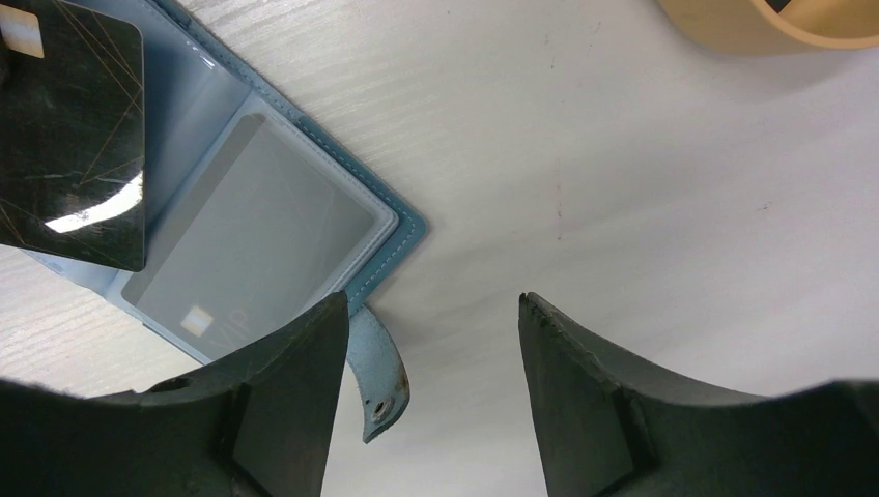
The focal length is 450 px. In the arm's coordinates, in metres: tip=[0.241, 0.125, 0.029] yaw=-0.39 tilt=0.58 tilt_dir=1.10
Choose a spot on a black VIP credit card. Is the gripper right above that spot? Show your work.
Black VIP credit card: at (72, 92)
Where the gripper would land: (429, 274)
Error right in the picture ~ -0.099 m
Error up in the picture ~ 0.065 m
Picture right, in the arm's axes = (cos(yaw), sin(yaw)) = (cos(-0.39), sin(-0.39)) = (0.925, -0.380)
Picture up, in the arm's axes = (-sin(yaw), cos(yaw)) = (0.380, 0.925)
Move = error right * picture right + error up * picture up = -0.099 * (0.925, -0.380) + 0.065 * (0.380, 0.925) = (-0.067, 0.098) m
New position = tip + move = (0.241, 0.125) + (-0.067, 0.098) = (0.174, 0.223) m
Distance to move = sqrt((-0.067)**2 + 0.098**2) = 0.119 m
Lined up (within 0.02 m)? 0.119 >= 0.02, so no
